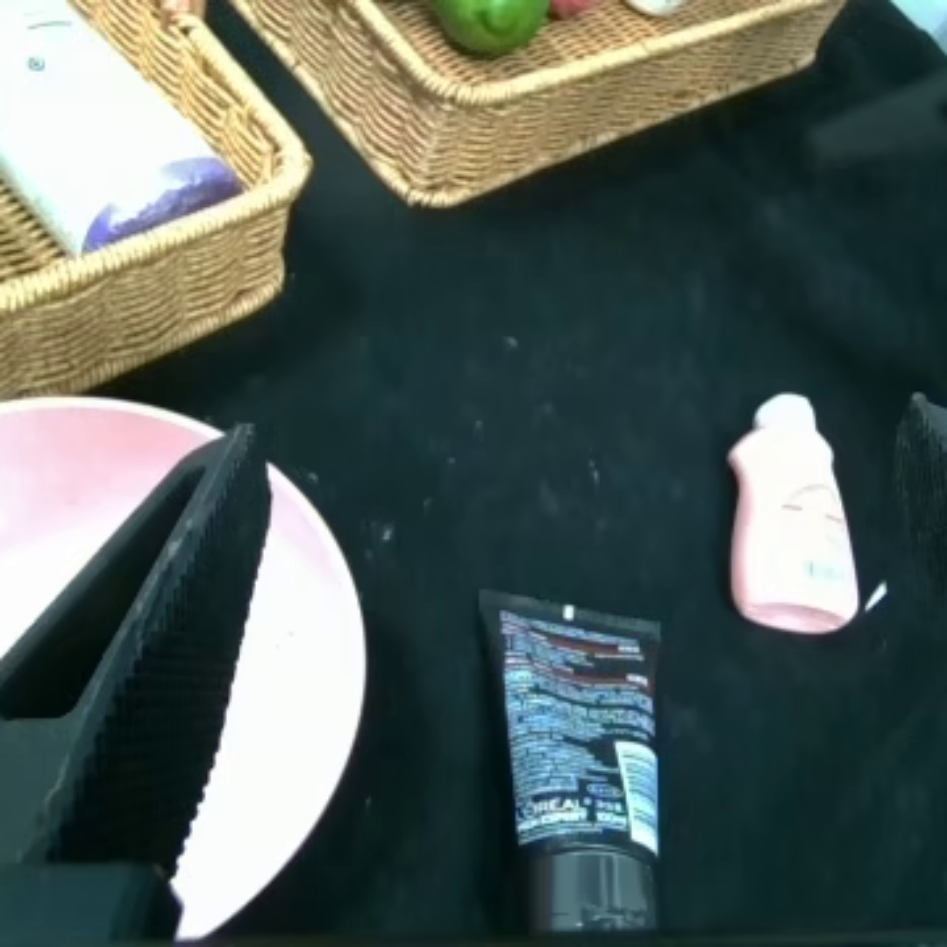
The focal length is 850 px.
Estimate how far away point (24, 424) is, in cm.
23.2
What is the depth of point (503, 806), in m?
0.29
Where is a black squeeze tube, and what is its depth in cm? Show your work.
Position in the image: (572, 656)
Opposite edges: (511, 762), (656, 762)
Size in the image = 656 - 511 = 145 px
Physical size ≈ 5.1 cm
Distance = focal length * physical size / size in the image = 850 * 5.1 / 145 = 29.9 cm
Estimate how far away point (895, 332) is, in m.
0.49
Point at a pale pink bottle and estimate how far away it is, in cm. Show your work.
Position in the image: (795, 564)
Opposite edges: (738, 515), (844, 513)
Size in the image = sqrt((844 - 738)^2 + (515 - 513)^2) = 106 px
Physical size ≈ 4.8 cm
Distance = focal length * physical size / size in the image = 850 * 4.8 / 106 = 38.5 cm
